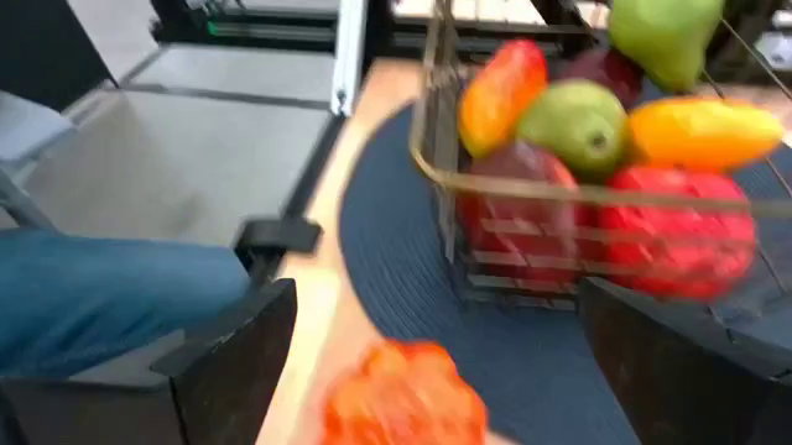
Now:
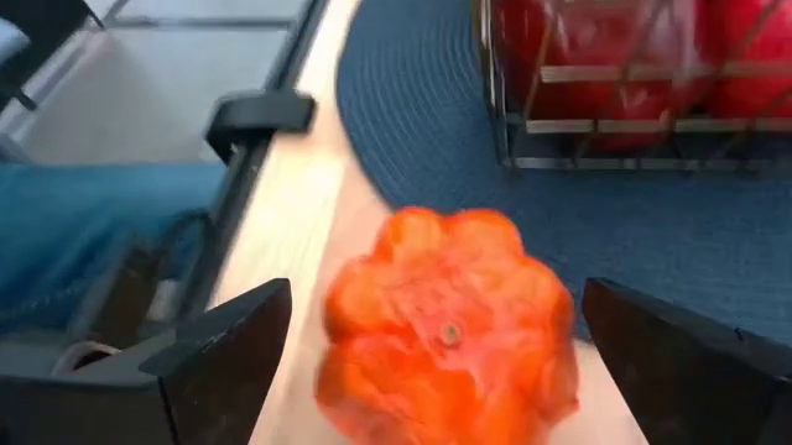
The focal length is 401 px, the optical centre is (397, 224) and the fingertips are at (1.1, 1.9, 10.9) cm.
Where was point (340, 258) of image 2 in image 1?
[334, 365]
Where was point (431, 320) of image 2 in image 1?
[393, 423]
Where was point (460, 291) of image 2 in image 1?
[413, 403]
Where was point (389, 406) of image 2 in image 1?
out of view
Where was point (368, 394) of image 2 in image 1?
out of view
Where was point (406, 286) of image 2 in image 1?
[379, 398]
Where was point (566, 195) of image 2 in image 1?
[499, 325]
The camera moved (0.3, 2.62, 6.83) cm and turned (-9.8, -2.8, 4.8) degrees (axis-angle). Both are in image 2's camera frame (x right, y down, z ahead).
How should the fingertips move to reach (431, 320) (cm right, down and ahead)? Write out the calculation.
Match in image 1: (393, 423)
Lens distortion: small, but there's too little parallax to triangulate reliably
Depth ≈ 9.7 cm
Right of the camera = (x - centre x) × depth / focal length = (431 - 397) × 9.7 / 401 = 0.8 cm
Down from the camera = (y - centre y) × depth / focal length = (320 - 224) × 9.7 / 401 = 2.3 cm
Offset = (right, down, depth) - fingertips = (0.8, 2.3, 9.7) - (1.1, 1.9, 10.9) = (-0.3, 0.4, -1.2) cm
Between the fingers? yes
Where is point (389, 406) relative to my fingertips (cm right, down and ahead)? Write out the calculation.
Match in image 1: out of view, so can't triangulate
Depth ≈ 9.1 cm
Right of the camera = (x - centre x) × depth / focal length = (389 - 397) × 9.1 / 401 = -0.2 cm
Down from the camera = (y - centre y) × depth / focal length = (406 - 224) × 9.1 / 401 = 4.1 cm
Offset = (right, down, depth) - fingertips = (-0.2, 4.1, 9.1) - (1.1, 1.9, 10.9) = (-1.3, 2.2, -1.8) cm
Between the fingers? maybe
